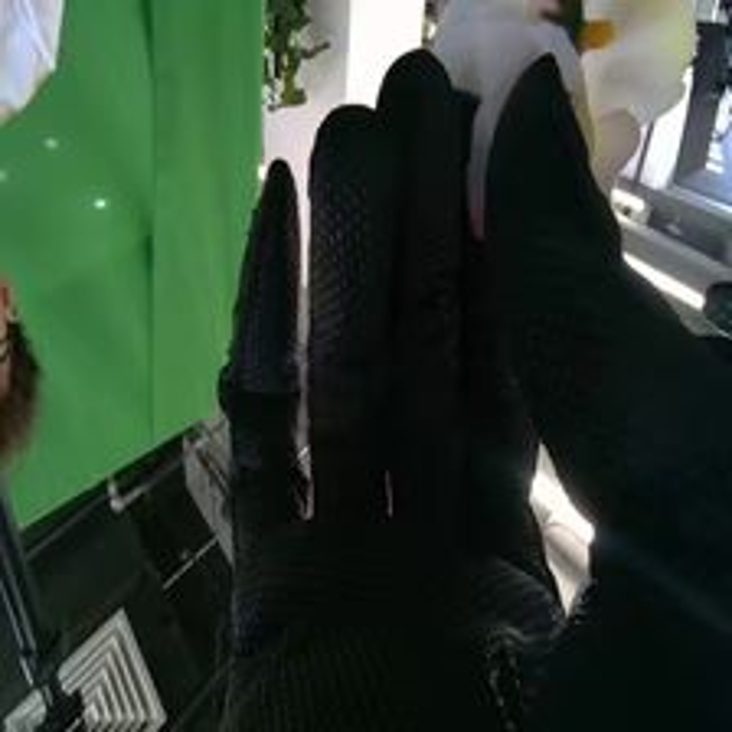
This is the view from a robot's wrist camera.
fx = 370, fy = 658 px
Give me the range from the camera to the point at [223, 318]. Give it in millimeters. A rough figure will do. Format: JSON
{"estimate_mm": 1079}

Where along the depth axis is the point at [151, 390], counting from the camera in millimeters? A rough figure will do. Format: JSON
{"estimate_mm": 980}

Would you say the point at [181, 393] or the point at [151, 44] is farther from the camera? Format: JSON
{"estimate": "point at [181, 393]"}

